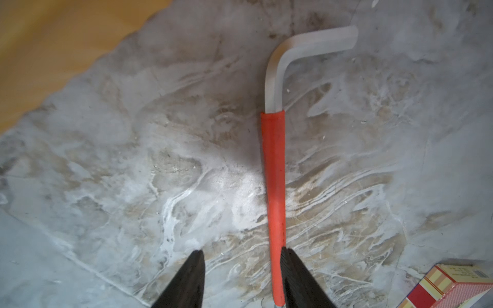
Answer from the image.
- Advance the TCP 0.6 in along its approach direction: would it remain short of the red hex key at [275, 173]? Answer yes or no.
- yes
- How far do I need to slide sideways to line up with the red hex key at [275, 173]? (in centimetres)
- 2.1 cm to the right
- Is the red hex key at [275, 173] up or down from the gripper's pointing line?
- up
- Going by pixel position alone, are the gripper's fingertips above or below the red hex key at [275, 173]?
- below
